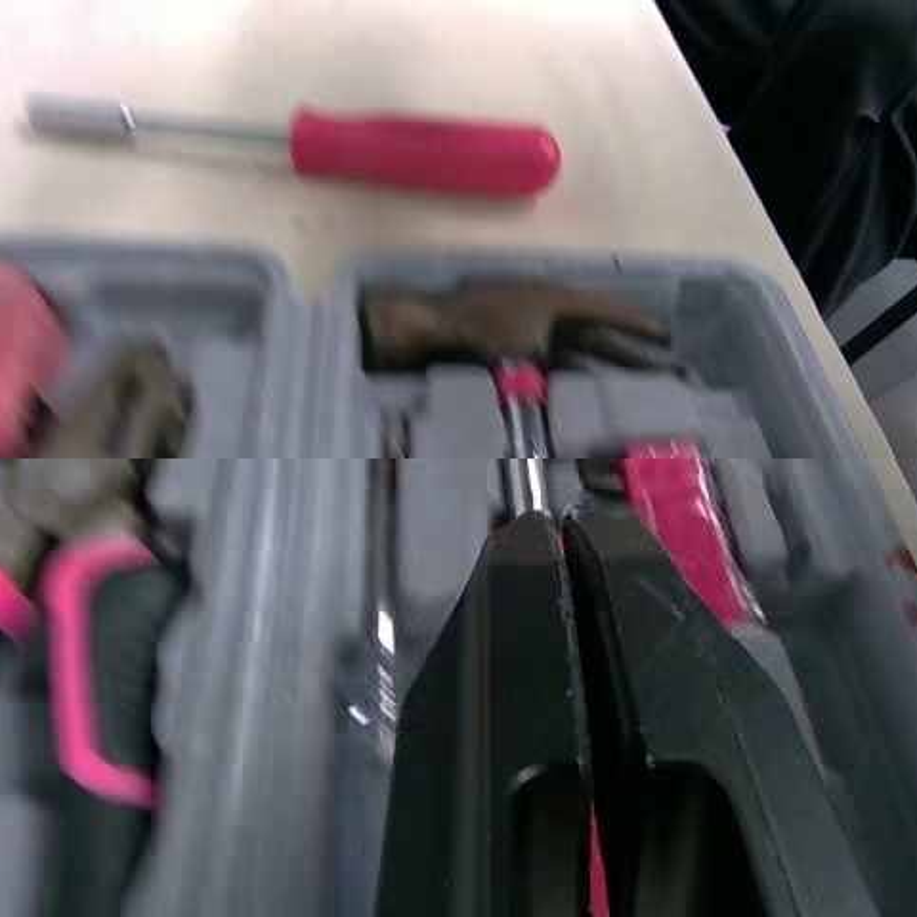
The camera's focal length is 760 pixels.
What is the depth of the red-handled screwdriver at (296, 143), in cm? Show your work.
Actual span ≈ 17.8 cm
Opposite edges: (30, 123), (559, 164)
Apparent span = √((559 - 30)² + (164 - 123)²) = 531 px
Distance from the camera = focal length × actual span / apparent span = 760 × 17.8 / 531 = 25.5 cm
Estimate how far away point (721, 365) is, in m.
0.19
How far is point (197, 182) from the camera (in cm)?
23.9
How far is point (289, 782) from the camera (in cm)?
11.2
